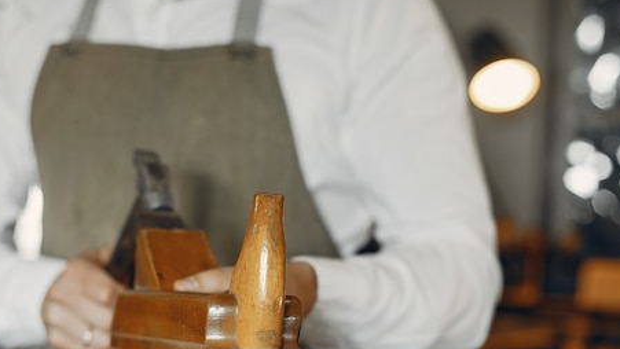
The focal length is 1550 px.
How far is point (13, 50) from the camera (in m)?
1.584
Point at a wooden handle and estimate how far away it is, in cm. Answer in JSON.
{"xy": [261, 278], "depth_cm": 107.2}
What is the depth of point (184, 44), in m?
1.518
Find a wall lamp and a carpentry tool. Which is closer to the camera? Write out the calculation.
Wall lamp: pixel (498, 74), depth ≈ 289.3 cm
Carpentry tool: pixel (208, 322), depth ≈ 108.8 cm
Comparison: 108.8 < 289.3
Closer: carpentry tool
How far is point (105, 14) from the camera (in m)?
1.553
